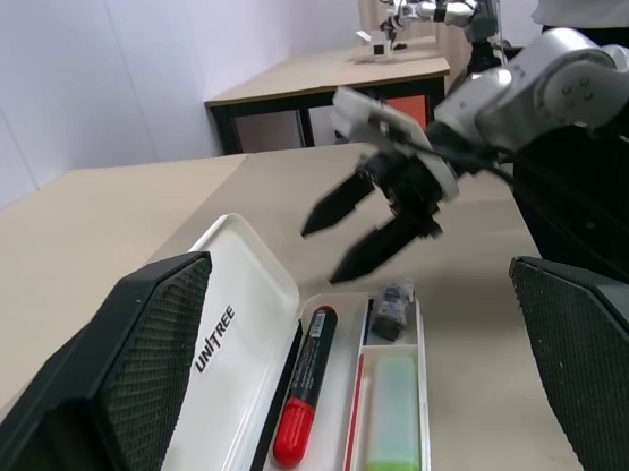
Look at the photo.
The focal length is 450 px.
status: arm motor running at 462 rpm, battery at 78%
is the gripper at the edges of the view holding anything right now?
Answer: no, nothing between its jaws
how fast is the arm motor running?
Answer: the arm motor is running at 462 rpm.
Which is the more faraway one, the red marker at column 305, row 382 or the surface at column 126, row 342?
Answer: the red marker at column 305, row 382
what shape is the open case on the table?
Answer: a rectangle with rounded corners
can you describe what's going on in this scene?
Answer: an open white pencil case with stationery in it sits on a pale tabletop, between two black gripper pads at the sides of the view. another robot arm with dark pointed fingers reaches in from the upper right. behind it there's a second table and a plain white wall.
